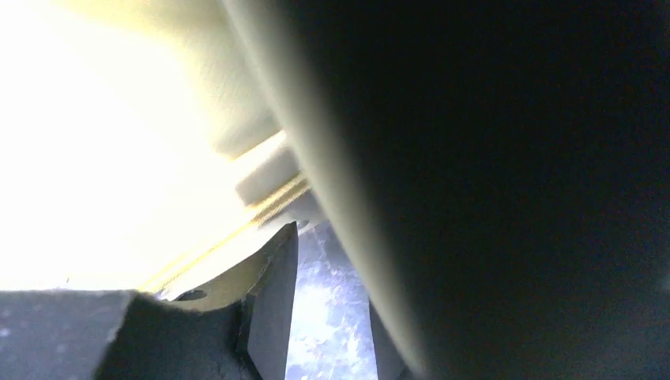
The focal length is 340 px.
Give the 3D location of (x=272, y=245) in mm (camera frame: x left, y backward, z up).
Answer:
(20, -113, -18)

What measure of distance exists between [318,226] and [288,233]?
0.099m

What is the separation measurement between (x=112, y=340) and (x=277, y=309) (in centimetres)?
6.5

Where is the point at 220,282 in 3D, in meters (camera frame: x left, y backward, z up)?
(0.027, -0.081, -0.022)

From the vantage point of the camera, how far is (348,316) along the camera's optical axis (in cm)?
21.0

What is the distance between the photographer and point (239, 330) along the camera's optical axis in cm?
5.9

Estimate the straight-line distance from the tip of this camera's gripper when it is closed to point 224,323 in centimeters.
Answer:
10.0

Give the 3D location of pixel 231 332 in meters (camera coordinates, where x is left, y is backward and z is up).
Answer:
(0.016, -0.054, -0.022)

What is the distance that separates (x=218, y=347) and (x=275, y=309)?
37mm

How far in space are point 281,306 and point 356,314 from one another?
11.8 cm

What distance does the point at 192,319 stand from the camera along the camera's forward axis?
0.043 meters

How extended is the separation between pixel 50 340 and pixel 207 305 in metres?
0.034

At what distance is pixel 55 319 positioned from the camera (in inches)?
1.27

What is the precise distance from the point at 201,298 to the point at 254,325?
1.3cm

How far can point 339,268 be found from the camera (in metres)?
0.217

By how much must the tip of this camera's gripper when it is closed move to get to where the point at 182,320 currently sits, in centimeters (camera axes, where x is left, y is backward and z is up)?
(1.8, 10.7, 0.0)

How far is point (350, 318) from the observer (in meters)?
0.209

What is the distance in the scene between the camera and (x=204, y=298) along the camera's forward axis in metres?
0.070

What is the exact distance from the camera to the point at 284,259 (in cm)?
10.5

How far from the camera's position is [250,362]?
0.065m
